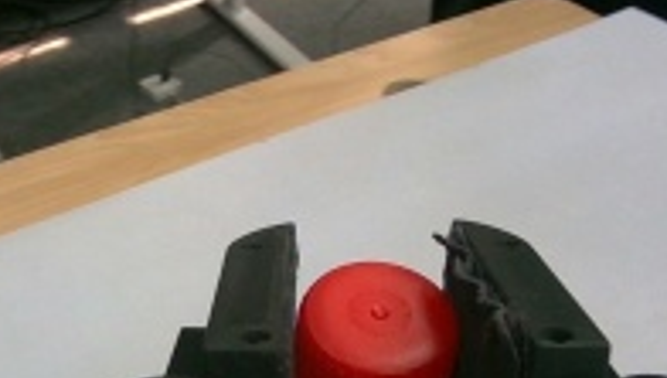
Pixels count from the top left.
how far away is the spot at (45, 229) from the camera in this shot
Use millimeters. 424 millimeters
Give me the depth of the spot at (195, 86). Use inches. 68.1 inches
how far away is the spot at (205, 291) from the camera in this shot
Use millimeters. 393 millimeters
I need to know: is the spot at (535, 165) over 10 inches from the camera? Yep
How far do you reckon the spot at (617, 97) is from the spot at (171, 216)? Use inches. 13.8 inches
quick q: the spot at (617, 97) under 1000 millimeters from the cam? Yep
